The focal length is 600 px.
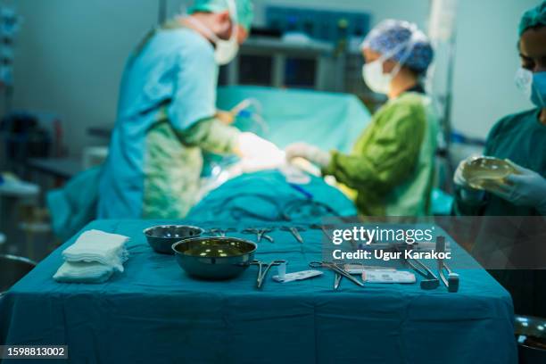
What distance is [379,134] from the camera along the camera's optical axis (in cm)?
271

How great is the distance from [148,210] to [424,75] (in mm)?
1548

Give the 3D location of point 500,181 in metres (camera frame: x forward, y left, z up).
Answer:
(1.76, -0.67, 0.00)

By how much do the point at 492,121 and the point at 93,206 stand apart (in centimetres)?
277

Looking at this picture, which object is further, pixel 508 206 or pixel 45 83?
pixel 45 83

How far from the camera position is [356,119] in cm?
409

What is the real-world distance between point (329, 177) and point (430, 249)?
6.84ft

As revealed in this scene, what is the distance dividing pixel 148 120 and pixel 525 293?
6.19 ft

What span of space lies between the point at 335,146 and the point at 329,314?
9.41 feet

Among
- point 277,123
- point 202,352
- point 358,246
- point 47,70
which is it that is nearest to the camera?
point 202,352

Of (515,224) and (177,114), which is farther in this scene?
(177,114)

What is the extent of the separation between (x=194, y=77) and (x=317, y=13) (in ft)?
7.92

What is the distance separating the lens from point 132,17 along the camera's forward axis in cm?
545

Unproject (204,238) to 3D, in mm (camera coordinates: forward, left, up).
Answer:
(1511, 173, -144)

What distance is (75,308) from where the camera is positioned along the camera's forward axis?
1262 millimetres

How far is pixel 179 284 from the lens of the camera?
133 centimetres

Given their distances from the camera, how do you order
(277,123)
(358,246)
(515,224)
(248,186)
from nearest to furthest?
1. (358,246)
2. (515,224)
3. (248,186)
4. (277,123)

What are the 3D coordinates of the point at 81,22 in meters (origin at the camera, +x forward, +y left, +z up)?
(5.41, 1.74, 1.45)

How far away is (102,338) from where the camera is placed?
1277mm

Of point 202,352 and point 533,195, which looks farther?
point 533,195

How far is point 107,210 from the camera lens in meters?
3.04

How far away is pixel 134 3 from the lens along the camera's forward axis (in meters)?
5.41

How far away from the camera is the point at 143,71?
294cm
